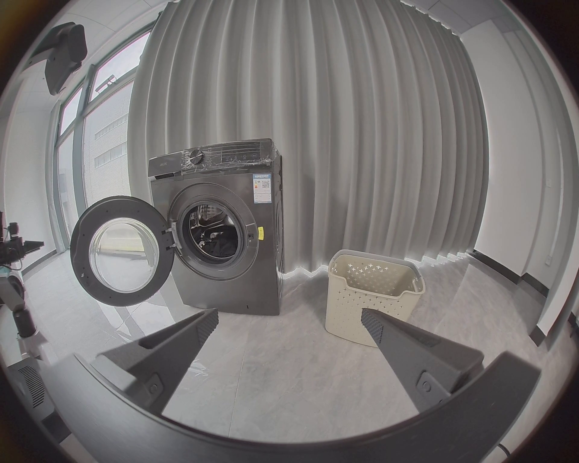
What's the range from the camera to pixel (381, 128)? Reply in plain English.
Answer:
Close to 0.834 metres.
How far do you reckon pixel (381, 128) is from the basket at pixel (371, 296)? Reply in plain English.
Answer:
Around 1.023 metres, point to point.
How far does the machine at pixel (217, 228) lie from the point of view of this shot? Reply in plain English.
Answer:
That's 0.820 metres.
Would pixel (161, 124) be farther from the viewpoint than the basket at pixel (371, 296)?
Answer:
Yes.
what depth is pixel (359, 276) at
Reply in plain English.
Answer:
It's 0.750 metres away.
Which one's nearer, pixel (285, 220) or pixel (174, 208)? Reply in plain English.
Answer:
Pixel (174, 208).
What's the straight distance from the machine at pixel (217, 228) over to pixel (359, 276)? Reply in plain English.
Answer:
My estimate is 0.803 metres.
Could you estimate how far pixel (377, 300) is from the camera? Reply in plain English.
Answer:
0.497 metres or so.
